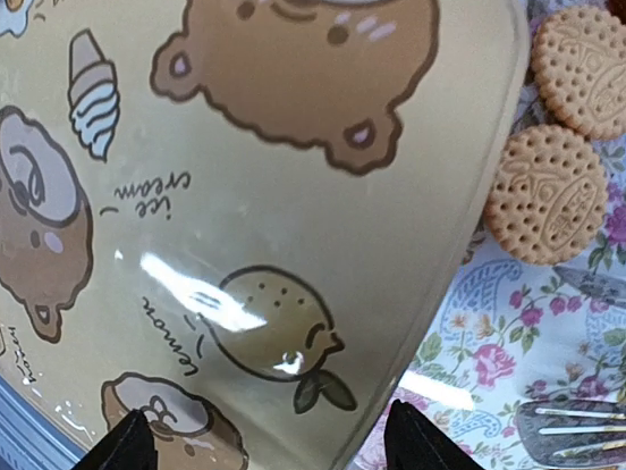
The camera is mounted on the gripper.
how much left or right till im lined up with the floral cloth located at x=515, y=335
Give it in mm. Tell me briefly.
94 mm to the right, roughly.
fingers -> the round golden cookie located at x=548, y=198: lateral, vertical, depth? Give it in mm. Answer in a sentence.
The fingertips need to go 92 mm to the right, 52 mm up and 36 mm forward.
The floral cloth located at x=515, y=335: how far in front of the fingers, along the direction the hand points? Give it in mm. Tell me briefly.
32 mm ahead.
